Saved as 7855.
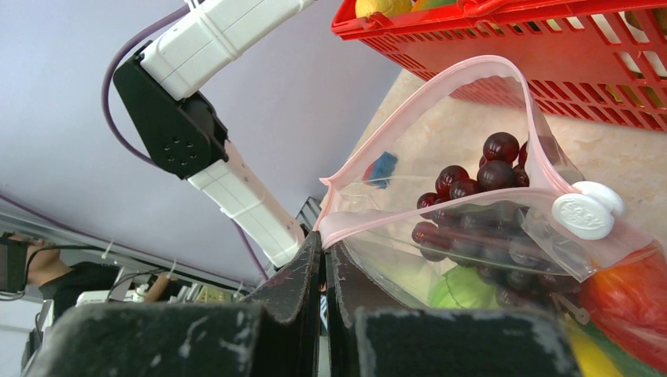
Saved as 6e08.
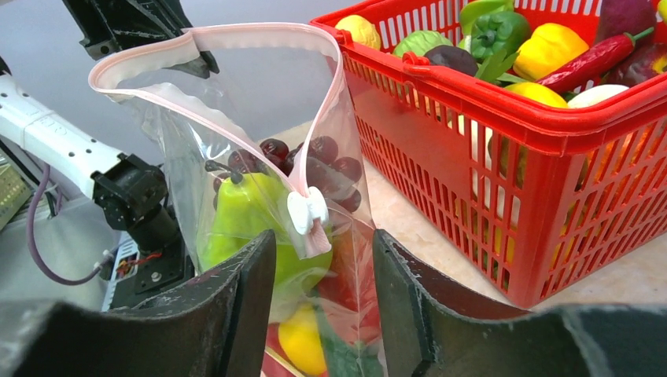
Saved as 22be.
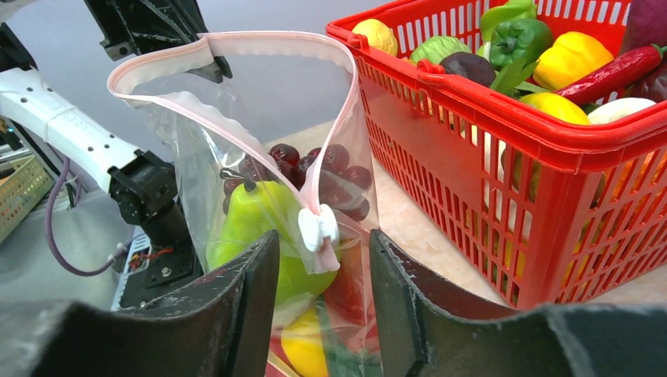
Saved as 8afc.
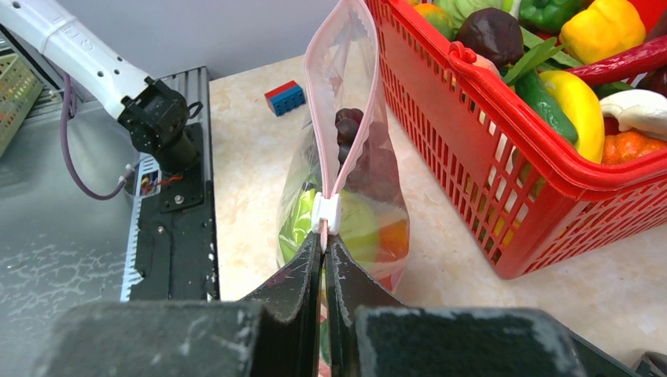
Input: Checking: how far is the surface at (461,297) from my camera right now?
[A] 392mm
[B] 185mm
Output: A
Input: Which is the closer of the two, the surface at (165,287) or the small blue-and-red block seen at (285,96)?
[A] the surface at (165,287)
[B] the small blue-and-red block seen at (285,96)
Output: A
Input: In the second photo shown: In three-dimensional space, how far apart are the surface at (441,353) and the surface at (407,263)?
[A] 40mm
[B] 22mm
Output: A
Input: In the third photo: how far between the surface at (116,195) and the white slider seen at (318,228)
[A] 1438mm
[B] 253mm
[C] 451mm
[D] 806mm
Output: C
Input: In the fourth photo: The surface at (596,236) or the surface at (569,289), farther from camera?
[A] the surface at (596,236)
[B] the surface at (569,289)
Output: B
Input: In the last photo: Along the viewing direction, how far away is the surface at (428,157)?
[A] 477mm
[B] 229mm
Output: A
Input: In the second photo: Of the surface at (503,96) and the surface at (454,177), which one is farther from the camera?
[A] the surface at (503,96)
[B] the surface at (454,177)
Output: B
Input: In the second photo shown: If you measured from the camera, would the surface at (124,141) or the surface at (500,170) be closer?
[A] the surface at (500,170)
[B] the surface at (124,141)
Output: A
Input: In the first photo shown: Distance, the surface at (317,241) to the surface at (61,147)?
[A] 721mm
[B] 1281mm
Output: A
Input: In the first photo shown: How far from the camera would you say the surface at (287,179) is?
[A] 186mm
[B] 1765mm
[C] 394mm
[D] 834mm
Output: D
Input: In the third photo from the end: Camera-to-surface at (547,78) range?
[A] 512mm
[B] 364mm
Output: B
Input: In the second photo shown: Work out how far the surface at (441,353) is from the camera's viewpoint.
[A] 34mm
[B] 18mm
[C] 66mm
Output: C
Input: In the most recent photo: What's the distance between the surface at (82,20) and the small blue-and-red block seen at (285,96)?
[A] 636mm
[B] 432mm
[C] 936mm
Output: B
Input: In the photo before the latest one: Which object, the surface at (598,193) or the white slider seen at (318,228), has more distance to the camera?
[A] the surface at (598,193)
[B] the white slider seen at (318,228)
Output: A
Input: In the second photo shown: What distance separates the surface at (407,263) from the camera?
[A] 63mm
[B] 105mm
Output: B
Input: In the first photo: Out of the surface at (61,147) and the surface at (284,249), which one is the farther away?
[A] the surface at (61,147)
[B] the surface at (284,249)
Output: A
